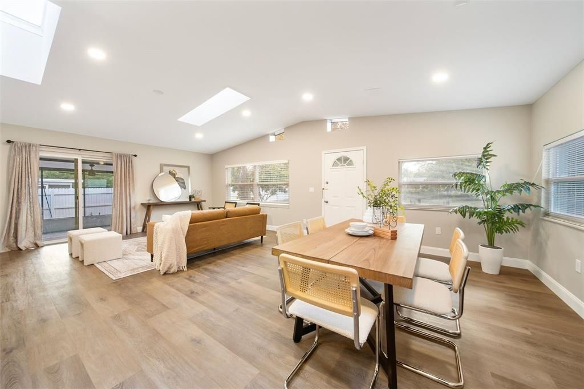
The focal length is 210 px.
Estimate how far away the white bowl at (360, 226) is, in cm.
195.6
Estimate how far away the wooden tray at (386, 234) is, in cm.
187.6
